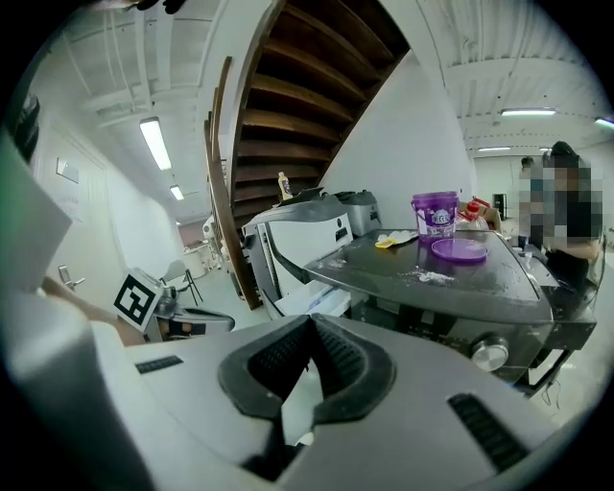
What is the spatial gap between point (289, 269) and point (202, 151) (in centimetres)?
297.8

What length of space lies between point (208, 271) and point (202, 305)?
2.39 m

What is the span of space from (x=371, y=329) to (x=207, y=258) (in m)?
5.08

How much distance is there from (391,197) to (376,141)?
628mm

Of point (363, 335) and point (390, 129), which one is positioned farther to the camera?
point (390, 129)

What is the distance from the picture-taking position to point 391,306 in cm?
22.8

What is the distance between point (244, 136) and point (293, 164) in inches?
28.64

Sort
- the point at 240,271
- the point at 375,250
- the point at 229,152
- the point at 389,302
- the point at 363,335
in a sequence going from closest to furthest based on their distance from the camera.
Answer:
the point at 363,335, the point at 389,302, the point at 375,250, the point at 229,152, the point at 240,271

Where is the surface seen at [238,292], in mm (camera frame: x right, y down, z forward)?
(-1052, 702, 1933)

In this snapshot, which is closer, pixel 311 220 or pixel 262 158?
pixel 311 220

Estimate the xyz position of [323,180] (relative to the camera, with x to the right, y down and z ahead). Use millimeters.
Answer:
(189, -904, 1968)

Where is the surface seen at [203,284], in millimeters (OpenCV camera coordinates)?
(-2593, 983, 2999)

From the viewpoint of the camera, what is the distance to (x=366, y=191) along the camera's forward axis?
4.197 feet

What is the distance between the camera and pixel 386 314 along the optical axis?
0.24 metres

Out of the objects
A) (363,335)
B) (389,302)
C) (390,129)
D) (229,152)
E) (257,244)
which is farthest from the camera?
(390,129)

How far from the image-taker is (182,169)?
2.34 meters

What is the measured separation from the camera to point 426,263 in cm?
30.5

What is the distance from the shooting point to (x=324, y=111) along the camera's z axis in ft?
3.56

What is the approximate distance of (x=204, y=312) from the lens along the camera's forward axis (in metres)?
0.20

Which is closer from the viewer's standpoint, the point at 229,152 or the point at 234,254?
the point at 229,152

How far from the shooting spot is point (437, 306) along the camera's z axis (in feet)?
0.57

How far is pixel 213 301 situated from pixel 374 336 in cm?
284.5

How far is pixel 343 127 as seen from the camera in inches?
55.67
